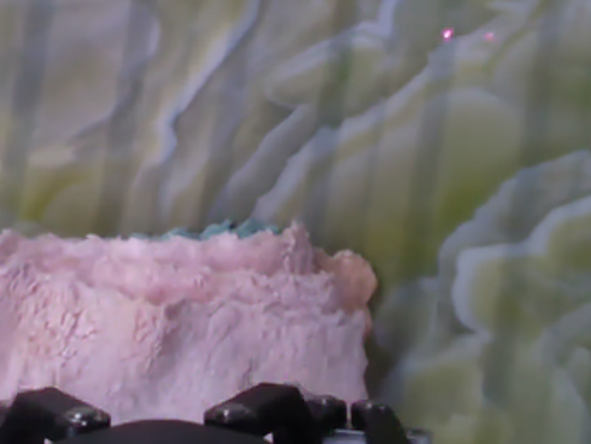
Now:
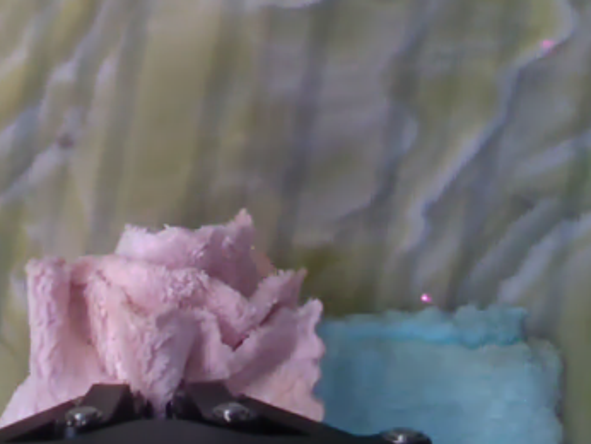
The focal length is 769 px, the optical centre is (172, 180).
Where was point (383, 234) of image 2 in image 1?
[128, 149]
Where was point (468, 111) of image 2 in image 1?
[217, 11]
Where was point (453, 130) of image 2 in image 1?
[201, 32]
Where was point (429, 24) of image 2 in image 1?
out of view
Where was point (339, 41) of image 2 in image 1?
out of view
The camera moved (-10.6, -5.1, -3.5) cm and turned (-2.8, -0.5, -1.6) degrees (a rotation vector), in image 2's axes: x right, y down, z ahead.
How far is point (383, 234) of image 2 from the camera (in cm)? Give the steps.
In image 1: (128, 149)
Lens distortion: small
Corrected for the turn = (128, 149) rotated by (2.8, 0.5, 1.6) degrees = (136, 110)
Parallax in x = 136 - 383 = -247 px
Pixels from centre = 136 - 172 = -36 px
Depth = (focal length · move right - pixels from centre · move ahead) / parallax = (769 · (-10.6) - (-36) · (-3.5)) / (-247) = (-8151.4 - 126) / (-247) = -8277.4 / (-247) = 33.5 cm
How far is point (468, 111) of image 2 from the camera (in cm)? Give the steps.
In image 1: (217, 11)
Lens distortion: small
Corrected for the turn = (217, 11) rotated by (2.8, 0.5, 1.6) degrees = (230, -28)
Parallax in x = 230 - 468 = -238 px
Pixels from centre = 230 - 172 = 58 px
Depth = (focal length · move right - pixels from centre · move ahead) / parallax = (769 · (-10.6) - 58 · (-3.5)) / (-238) = (-8151.4 - (-203)) / (-238) = -7948.4 / (-238) = 33.4 cm
